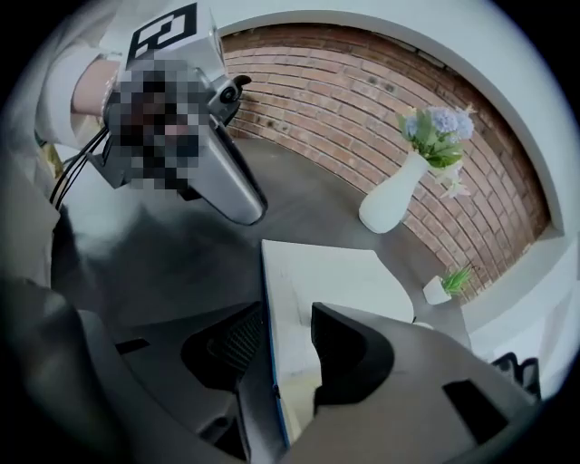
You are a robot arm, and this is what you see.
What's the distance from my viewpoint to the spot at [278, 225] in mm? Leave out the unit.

202

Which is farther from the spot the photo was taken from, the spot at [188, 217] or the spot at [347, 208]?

spot at [347, 208]

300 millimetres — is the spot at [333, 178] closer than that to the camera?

No

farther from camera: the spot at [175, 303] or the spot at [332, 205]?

spot at [332, 205]

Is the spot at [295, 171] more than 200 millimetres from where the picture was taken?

Yes

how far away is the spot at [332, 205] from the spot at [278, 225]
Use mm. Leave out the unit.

182

